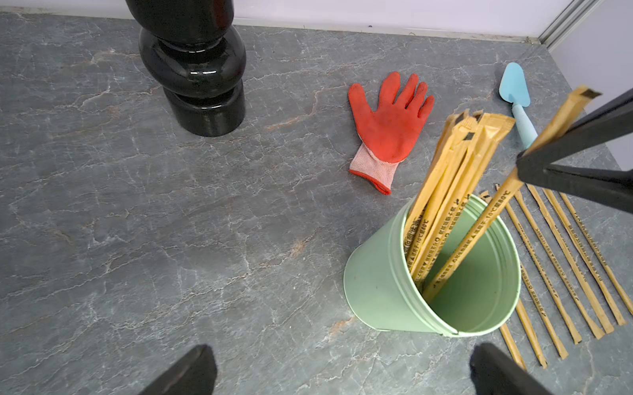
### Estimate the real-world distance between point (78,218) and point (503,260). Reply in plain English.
A straight line from point (78,218) to point (503,260) would be 420 mm long.

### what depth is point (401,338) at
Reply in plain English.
In camera coordinates, point (401,338) has a depth of 308 mm.

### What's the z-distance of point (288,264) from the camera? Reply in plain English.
In camera coordinates, point (288,264) has a depth of 322 mm.

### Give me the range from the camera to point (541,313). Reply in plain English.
The camera depth at point (541,313) is 349 mm.

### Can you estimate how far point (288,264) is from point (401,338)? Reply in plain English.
The estimated distance from point (288,264) to point (401,338) is 160 mm.

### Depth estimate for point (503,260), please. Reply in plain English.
From the viewpoint of this photo, point (503,260) is 208 mm away.

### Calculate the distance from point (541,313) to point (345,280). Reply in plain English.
The distance separating point (541,313) and point (345,280) is roughly 292 mm.

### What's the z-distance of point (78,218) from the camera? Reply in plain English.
Seen from the camera, point (78,218) lies at a depth of 307 mm.

